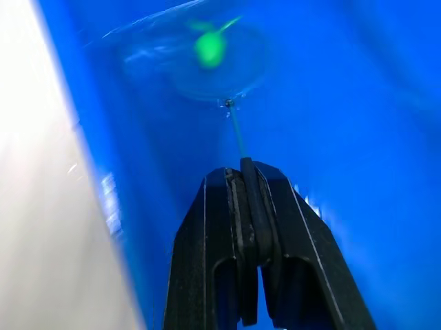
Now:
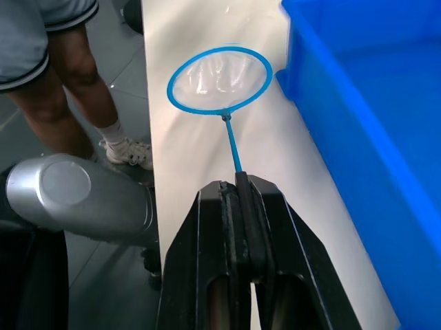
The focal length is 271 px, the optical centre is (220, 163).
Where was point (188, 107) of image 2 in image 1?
moved
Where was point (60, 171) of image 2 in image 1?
out of view
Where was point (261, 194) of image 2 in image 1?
on the gripper
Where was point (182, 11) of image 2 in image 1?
out of view
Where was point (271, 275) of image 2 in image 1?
on the gripper
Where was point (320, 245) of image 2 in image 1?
on the gripper
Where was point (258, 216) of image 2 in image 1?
on the gripper
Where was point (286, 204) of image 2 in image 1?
on the gripper
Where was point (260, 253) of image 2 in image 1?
on the gripper
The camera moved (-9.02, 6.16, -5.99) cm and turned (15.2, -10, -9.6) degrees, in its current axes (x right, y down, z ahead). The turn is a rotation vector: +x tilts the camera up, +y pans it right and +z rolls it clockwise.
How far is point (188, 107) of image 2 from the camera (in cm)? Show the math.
In image 1: it moved, so can't triangulate
Depth ≈ 18.7 cm
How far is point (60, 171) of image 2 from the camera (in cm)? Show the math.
In image 1: out of view, so can't triangulate
Depth ≈ 30.6 cm
